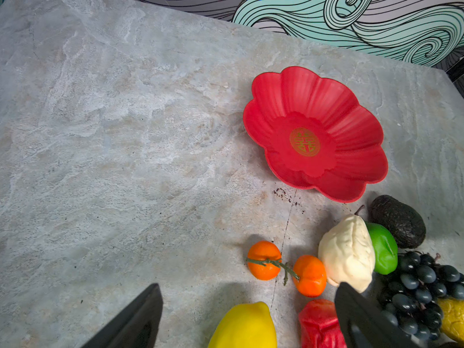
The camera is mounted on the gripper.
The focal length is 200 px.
<question>If you cut the photo in half but wanted to keep the dark avocado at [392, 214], which half would you throw away, left or right?</question>
<answer>Left.</answer>
<question>Which border of the frame, right or left, lies nearest the dark avocado?</question>
<answer>Right.</answer>
